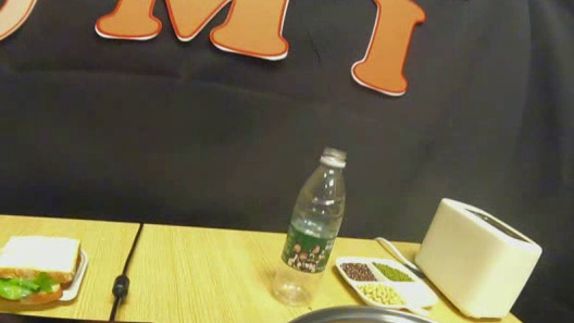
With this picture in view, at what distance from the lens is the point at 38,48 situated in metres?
0.503

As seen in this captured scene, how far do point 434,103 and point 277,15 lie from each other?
36.4 cm

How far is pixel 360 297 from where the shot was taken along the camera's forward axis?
461 mm

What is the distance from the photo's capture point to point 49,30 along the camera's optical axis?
0.502 metres

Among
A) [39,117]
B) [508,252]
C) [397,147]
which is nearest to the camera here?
[508,252]

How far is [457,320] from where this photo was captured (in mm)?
447

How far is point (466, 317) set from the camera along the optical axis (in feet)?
1.523

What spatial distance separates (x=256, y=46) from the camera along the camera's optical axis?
608mm

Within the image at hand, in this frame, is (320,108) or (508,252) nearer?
(508,252)

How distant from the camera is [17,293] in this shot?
0.265 m

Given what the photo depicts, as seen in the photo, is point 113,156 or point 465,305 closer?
point 465,305

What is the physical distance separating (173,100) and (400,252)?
1.758 ft

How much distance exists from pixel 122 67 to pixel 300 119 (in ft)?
1.131

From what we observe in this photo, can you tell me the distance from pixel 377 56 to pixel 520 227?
2.110 feet

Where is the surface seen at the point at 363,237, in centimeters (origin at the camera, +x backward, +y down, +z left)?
(-73.2, 18.2, -17.1)

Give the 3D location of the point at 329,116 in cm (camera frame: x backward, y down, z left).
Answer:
(-65.9, -9.9, -8.2)

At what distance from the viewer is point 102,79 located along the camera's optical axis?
1.858 feet

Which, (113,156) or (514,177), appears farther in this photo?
(514,177)

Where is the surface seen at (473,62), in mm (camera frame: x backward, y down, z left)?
(-693, -284, -425)

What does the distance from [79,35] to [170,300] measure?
55.4cm

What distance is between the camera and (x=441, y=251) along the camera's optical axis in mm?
551

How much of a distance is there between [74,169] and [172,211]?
220 mm

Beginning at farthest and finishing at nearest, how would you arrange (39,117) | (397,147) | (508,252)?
(397,147)
(39,117)
(508,252)
